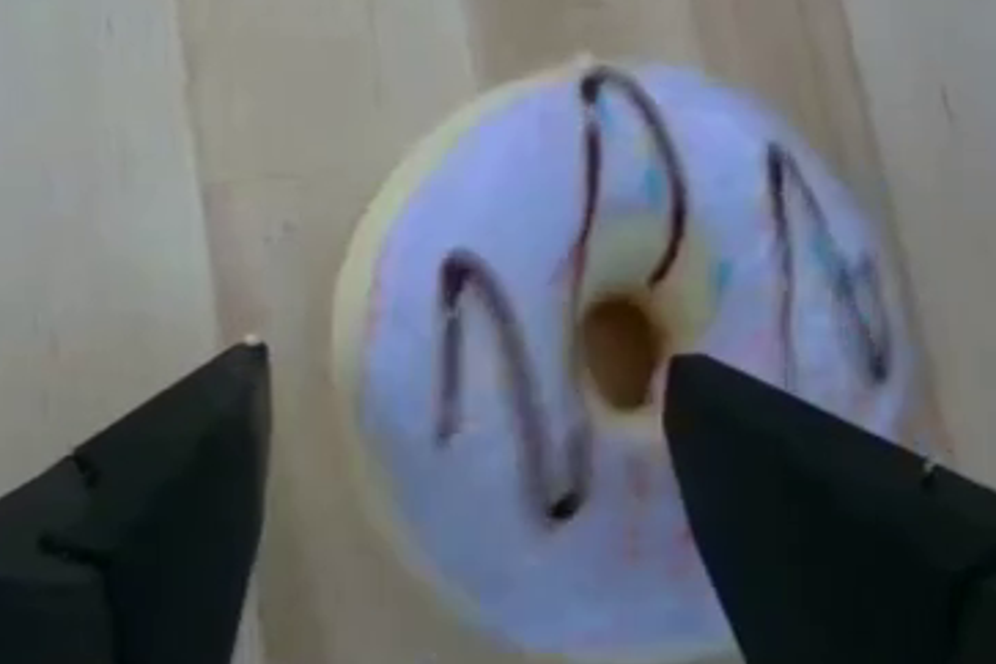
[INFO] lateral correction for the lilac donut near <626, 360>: right
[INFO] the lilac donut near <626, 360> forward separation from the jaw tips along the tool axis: 0.9 cm
